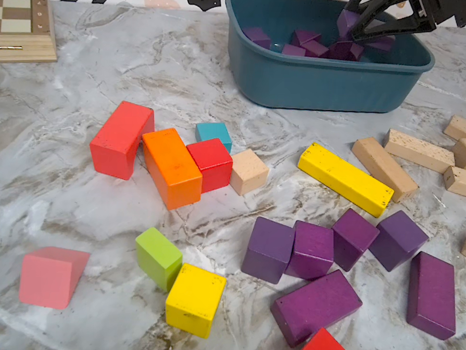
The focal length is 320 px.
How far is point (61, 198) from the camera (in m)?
0.247
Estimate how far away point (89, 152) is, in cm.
28.0
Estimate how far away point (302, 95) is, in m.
0.361
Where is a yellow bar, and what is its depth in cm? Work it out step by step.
Position in the image: (335, 171)
Edges: (303, 152), (387, 205)
Size in pixels = √((387 − 303)² + (205 − 152)²) = 99 px
Actual size ≈ 8.9 cm
Distance from the camera = focal length × actual size ÷ size in pixels = 320 × 8.9 ÷ 99 = 28.8 cm
